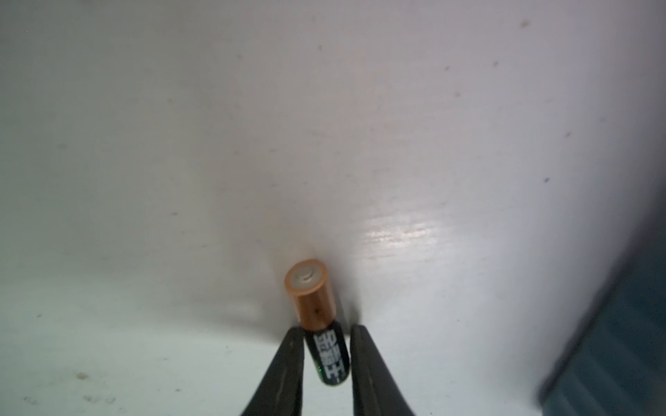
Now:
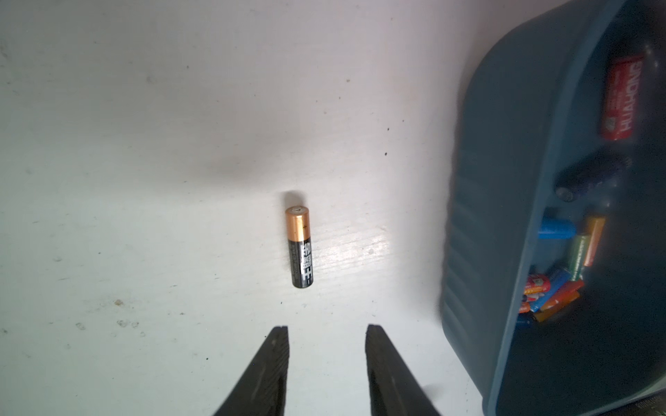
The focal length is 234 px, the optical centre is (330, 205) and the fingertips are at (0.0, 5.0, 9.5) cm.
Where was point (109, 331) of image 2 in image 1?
[73, 406]
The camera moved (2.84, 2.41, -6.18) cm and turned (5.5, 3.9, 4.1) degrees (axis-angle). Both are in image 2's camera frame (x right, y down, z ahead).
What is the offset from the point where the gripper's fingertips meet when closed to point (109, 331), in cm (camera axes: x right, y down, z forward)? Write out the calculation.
In image 1: (73, 406)
Lens distortion: small
Corrected for the turn = (73, 406) rotated by (-5.5, -3.9, -4.1) degrees = (24, 493)
Parallax in y = 493 − 331 = 162 px
Pixels from centre = 493 − 205 = 288 px
Depth = (focal length × move down − pixels from centre × move ahead) / parallax = (234 × 2.41 − 288 × (-6.18)) / 162 = (563.94 − (-1779.84)) / 162 = 2343.78 / 162 = 14.5 cm
Right of the camera ≈ -13.8 cm
Down from the camera ≈ 7.4 cm
From the fingertips = (right, down, depth) − fingertips = (-13.8, 7.4, 14.5) − (0.0, 5.0, 9.5) = (-13.8, 2.4, 5.0) cm
Is that point where the fingertips would close? no
